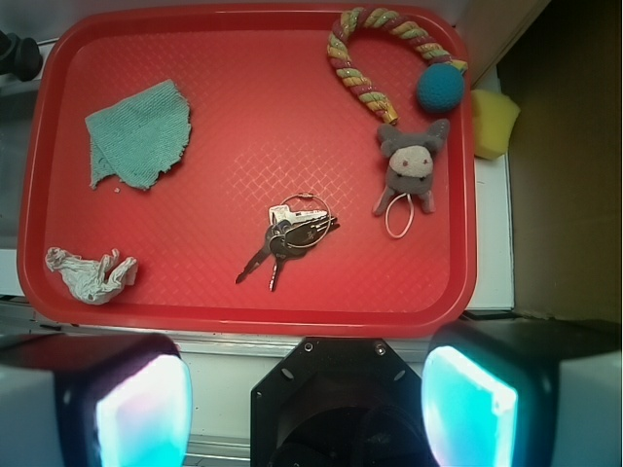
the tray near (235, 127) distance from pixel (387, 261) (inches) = 7.4
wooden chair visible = no
